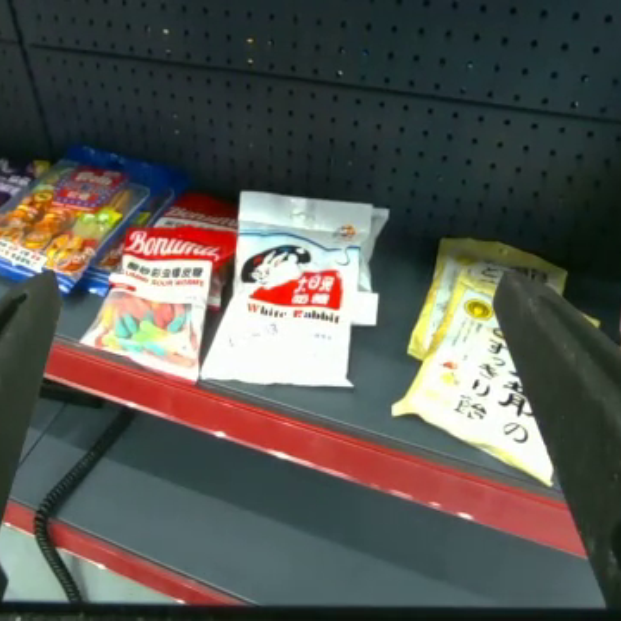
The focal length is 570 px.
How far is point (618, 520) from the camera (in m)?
0.084
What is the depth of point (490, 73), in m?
0.530
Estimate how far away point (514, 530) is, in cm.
46.5
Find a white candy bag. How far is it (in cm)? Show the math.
Position in the image: (275, 337)
Edges: (235, 285), (353, 299)
Size in the image = √((353 − 235)² + (299 − 285)²) = 119 px
Actual size ≈ 11.6 cm
Distance from the camera = focal length × actual size ÷ size in the image = 570 × 11.6 ÷ 119 = 55.6 cm
